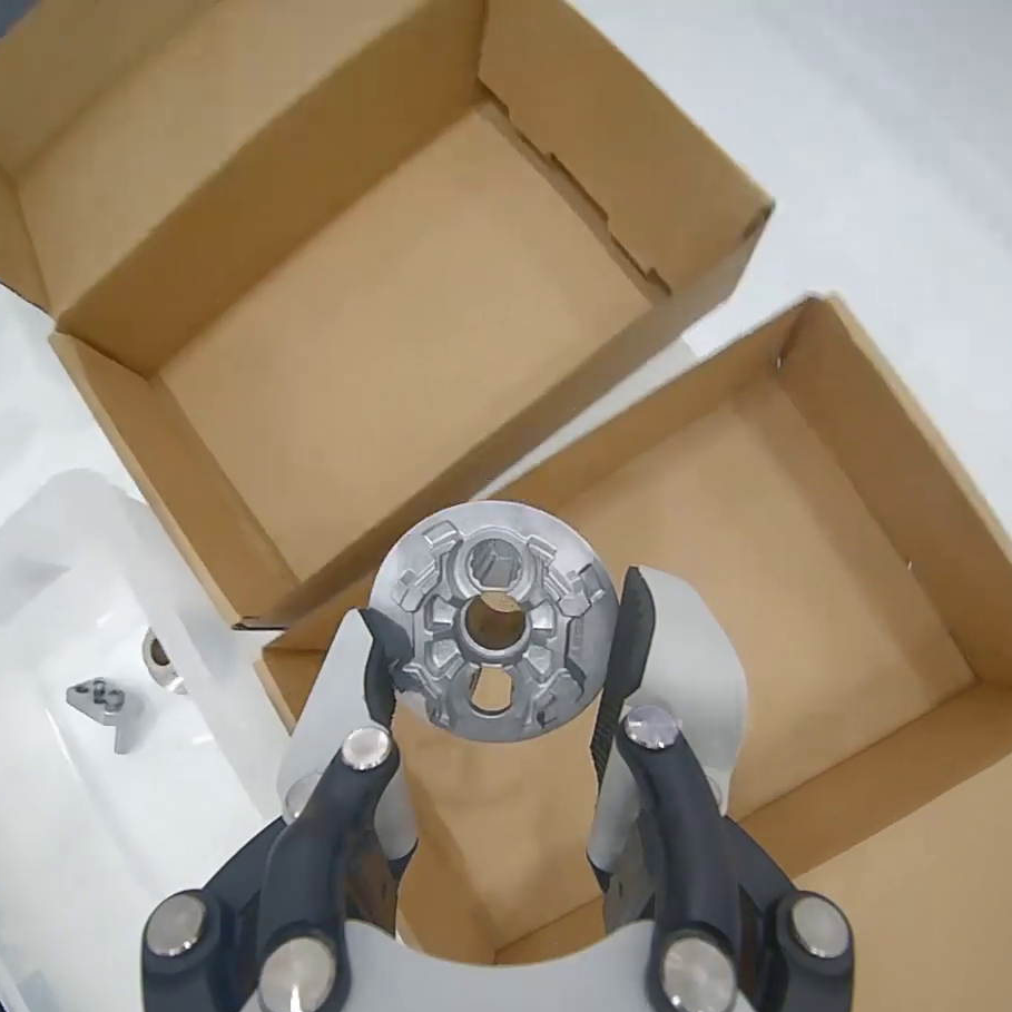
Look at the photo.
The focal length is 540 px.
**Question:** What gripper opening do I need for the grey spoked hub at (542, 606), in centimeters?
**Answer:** 4.8

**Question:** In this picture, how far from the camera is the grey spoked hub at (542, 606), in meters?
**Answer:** 0.121

